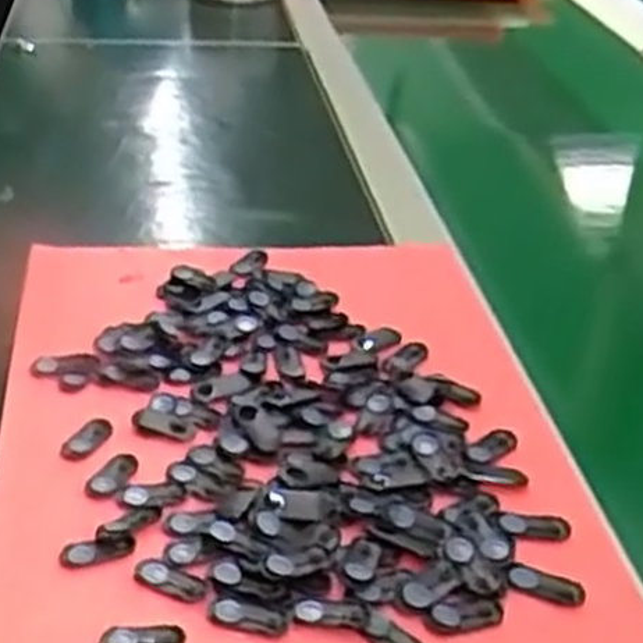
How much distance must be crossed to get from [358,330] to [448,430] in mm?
97

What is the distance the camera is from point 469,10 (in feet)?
4.231

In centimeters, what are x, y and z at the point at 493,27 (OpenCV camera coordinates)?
(20.1, -35.0, 132.8)

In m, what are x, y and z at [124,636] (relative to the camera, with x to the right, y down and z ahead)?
(-0.073, 0.118, 0.404)

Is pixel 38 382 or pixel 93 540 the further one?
pixel 38 382

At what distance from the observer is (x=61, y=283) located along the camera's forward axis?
24.64 inches

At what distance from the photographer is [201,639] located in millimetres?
411

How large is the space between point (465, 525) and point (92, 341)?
0.217m

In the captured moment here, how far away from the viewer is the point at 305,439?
0.517 m

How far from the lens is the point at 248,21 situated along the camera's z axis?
118.9 centimetres

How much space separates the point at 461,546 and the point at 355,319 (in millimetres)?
182

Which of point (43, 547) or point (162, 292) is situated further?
point (162, 292)

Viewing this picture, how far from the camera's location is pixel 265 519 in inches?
18.20

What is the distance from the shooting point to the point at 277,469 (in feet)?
1.629

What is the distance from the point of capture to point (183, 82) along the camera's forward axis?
0.983 meters

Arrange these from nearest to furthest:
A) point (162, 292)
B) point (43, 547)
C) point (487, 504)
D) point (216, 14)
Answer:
point (43, 547), point (487, 504), point (162, 292), point (216, 14)

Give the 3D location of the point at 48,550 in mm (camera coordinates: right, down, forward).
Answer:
(-112, 95, 441)

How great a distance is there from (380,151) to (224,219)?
17.5cm

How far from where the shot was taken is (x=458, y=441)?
0.522 metres

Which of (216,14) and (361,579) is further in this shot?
(216,14)

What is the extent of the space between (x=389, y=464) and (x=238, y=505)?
7.7 centimetres

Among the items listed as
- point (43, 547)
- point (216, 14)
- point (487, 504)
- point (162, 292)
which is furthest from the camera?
point (216, 14)

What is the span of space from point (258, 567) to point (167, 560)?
3.7 cm
